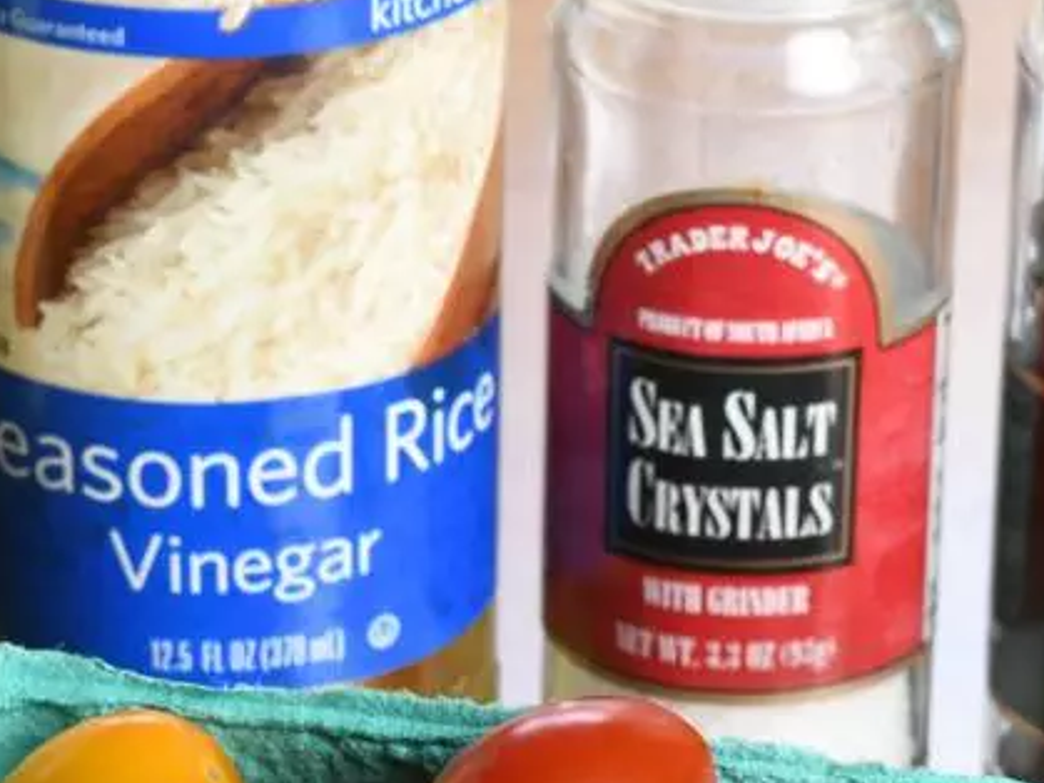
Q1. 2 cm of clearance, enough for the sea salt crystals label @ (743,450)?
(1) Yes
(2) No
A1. 2

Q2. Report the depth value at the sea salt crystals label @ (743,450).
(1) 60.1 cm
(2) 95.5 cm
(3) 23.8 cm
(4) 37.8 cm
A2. 1

